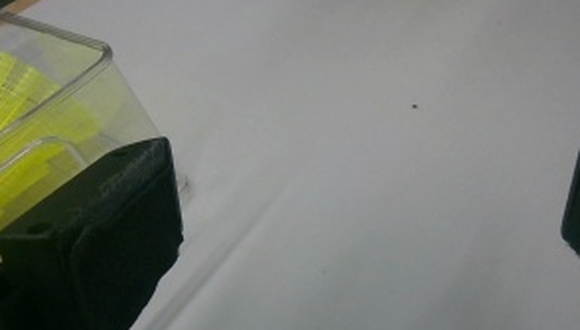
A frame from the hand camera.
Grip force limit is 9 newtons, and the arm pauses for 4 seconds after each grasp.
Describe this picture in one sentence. A clear plastic container with bright yellow material inside sits at the left of a plain pale surface, with dark gripper fingers at the left and right edges.
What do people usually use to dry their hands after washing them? A towel
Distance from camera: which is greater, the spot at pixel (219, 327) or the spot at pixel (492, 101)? That's the spot at pixel (492, 101).
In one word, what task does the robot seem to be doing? Unclear
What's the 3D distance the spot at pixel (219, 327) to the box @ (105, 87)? Just about 0.098 m.
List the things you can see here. Clear container, yellow material, dark gripper fingers, pale surface, small dark speck
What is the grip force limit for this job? The grip force limit is 9 newtons.
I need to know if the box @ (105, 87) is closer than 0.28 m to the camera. yes
